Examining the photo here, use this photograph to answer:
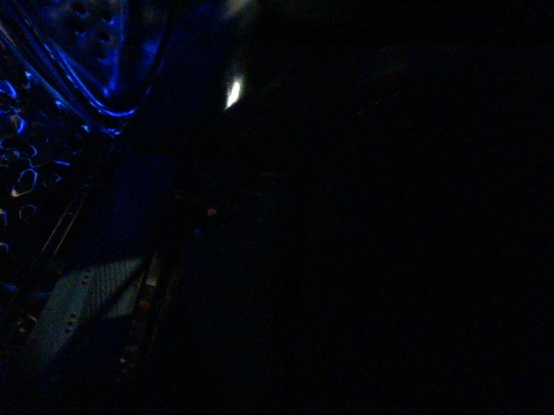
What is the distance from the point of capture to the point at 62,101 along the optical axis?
1.031ft

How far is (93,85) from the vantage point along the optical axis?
322mm

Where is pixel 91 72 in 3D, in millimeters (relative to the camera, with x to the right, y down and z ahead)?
(-170, -129, 313)

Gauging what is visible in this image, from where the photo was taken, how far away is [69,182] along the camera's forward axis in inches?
11.79

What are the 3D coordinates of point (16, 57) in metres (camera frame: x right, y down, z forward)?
(-0.211, -0.126, 0.277)

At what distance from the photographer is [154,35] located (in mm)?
287

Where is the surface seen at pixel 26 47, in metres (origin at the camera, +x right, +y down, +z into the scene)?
(-0.207, -0.136, 0.283)

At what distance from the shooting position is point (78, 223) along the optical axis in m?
0.29

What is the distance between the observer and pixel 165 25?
0.28 meters

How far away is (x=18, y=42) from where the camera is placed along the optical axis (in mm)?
278

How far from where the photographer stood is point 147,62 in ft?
1.00

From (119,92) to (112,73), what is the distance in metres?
0.02

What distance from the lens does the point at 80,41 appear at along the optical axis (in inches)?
11.58
